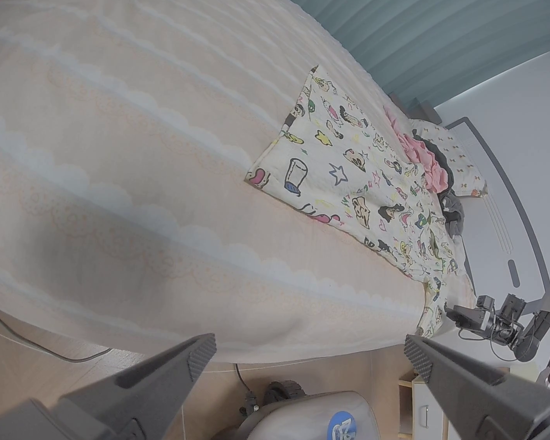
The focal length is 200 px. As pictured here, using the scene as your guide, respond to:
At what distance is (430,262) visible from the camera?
0.370 meters

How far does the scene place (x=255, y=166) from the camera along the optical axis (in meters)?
0.164

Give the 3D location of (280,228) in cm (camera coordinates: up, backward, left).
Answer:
(-0.7, -16.4, -0.4)

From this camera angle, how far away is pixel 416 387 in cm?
65.7

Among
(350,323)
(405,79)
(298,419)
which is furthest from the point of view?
(405,79)

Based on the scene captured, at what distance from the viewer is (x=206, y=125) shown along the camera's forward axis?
162 millimetres

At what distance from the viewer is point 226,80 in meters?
0.201

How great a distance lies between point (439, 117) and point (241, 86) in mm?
1926

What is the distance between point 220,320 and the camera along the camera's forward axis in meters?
0.125

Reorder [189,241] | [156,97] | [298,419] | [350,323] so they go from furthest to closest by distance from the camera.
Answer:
[298,419] → [350,323] → [156,97] → [189,241]

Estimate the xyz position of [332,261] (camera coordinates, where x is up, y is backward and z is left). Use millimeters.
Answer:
(-40, -186, -54)

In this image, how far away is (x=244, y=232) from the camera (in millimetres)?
145

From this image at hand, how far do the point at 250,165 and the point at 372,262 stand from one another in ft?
0.591

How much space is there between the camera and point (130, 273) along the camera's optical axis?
0.326ft

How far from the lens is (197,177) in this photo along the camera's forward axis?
5.50 inches

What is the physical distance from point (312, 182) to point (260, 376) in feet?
1.978

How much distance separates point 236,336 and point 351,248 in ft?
0.477

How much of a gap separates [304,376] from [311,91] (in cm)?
79.2

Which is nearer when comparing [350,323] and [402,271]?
[350,323]

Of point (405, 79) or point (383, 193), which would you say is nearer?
point (383, 193)

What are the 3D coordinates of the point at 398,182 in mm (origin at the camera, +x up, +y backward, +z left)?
(91, -397, -273)

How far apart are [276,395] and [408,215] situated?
592 millimetres

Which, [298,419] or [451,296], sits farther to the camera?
[451,296]
